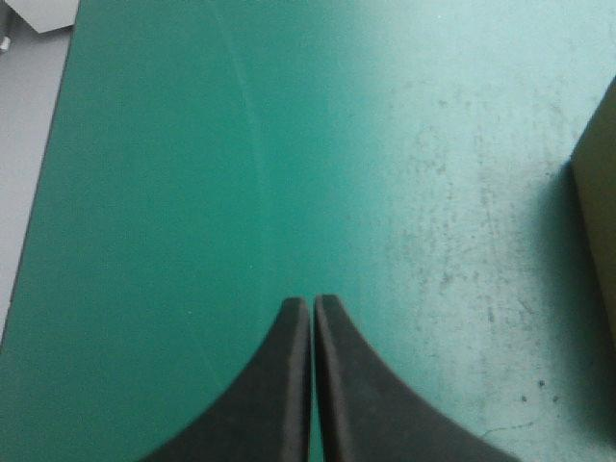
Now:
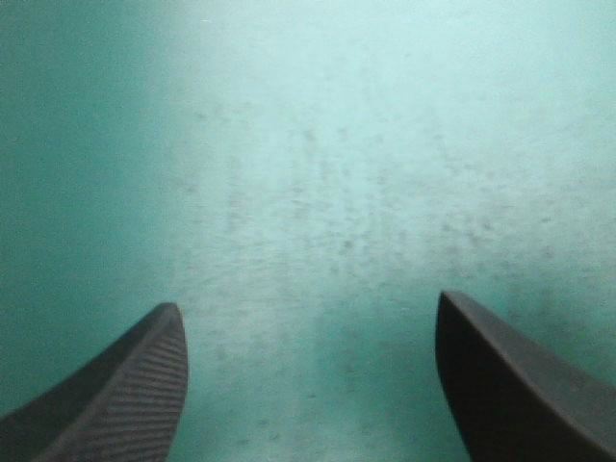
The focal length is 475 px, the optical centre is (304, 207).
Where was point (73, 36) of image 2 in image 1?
[331, 52]
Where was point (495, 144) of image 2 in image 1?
out of view
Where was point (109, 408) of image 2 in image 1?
on the gripper
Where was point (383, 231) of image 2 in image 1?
out of view
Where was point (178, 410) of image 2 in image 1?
on the gripper
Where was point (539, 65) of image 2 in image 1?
out of view
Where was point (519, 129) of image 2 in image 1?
out of view
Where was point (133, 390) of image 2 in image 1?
on the gripper
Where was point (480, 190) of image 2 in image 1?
out of view
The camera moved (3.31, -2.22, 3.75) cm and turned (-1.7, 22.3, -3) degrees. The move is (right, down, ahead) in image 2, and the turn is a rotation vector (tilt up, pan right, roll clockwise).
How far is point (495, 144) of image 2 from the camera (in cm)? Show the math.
Match in image 1: out of view, so can't triangulate
Estimated depth ≈ 31.3 cm
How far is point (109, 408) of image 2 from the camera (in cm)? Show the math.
Match in image 1: it moves with the camera, so can't triangulate
Estimated depth ≈ 7.7 cm
